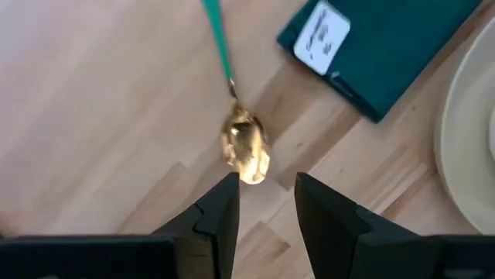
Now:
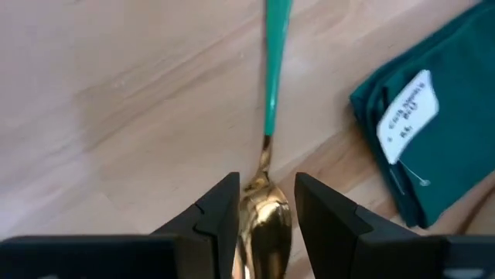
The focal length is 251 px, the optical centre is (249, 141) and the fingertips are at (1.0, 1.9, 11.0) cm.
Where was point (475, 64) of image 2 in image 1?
out of view
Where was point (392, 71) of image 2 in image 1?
[298, 13]
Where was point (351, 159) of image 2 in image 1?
[302, 83]
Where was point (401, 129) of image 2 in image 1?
[322, 48]
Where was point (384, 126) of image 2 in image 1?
[300, 49]
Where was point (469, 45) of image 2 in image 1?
out of view
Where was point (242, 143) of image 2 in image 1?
[218, 92]
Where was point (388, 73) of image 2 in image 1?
[296, 15]
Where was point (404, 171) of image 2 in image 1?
[339, 77]
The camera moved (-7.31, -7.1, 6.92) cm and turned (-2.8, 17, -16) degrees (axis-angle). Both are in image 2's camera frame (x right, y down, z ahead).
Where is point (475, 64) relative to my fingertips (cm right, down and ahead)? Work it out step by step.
Same point in image 1: out of view, so can't triangulate
Depth by eye ≈ 16.2 cm
Right of the camera ≈ 14.8 cm
Down from the camera ≈ -5.0 cm
From the fingertips = (right, down, depth) − fingertips = (14.8, -5.0, 16.2) − (1.0, 1.9, 11.0) = (13.8, -6.9, 5.2) cm
Between the fingers? no
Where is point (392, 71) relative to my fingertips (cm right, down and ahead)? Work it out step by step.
Same point in image 1: (298, 13)
Lens distortion: small
Without the rotation = (298, 13) rotated by (2.8, -17, 16) degrees = (259, 10)
Disparity in x = 259 − 392 = -133 px
Pixels from centre = 259 − 249 = 10 px
Depth = (focal length × move right − pixels from centre × move ahead) ÷ disparity = (251 × (-7.31) − 10 × 6.92) ÷ (-133) = (-1834.81 − 69.2) ÷ (-133) = -1904.01 ÷ (-133) = 14.3 cm
Right of the camera = (x − centre x) × depth ÷ focal length = (392 − 249) × 14.3 ÷ 251 = 8.1 cm
Down from the camera = (y − centre y) × depth ÷ focal length = (71 − 141) × 14.3 ÷ 251 = -4.0 cm
From the fingertips = (right, down, depth) − fingertips = (8.1, -4.0, 14.3) − (1.0, 1.9, 11.0) = (7.1, -5.9, 3.3) cm
Between the fingers? no
